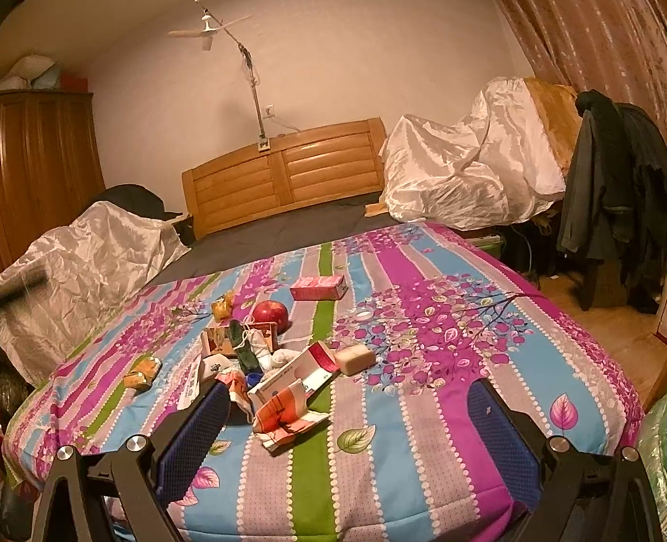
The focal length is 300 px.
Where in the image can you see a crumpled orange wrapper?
(284, 414)

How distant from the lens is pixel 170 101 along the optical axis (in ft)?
6.042

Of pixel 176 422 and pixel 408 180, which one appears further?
pixel 408 180

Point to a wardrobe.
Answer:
[22, 171]

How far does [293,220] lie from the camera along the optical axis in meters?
1.761

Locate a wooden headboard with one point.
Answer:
(284, 173)

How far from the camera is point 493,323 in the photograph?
43.5 cm

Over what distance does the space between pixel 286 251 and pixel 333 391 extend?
86.1 cm

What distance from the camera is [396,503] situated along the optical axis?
0.218 m

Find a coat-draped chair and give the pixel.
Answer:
(613, 185)

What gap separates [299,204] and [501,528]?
205.2 centimetres

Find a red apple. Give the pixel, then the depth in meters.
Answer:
(270, 313), 0.595 meters

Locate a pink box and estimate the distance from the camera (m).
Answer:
[318,287], 0.706 m

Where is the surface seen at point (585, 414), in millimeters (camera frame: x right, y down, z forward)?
(295, 161, 219)

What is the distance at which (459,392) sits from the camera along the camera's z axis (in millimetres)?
330

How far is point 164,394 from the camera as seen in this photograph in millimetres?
459

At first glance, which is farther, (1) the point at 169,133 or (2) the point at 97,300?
(1) the point at 169,133

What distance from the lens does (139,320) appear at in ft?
2.874

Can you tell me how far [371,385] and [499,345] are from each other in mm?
201

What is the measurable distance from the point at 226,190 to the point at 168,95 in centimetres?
103.7

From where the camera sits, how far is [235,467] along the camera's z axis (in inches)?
11.39

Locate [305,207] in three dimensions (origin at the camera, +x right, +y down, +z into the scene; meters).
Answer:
(-0.197, -0.439, 2.029)
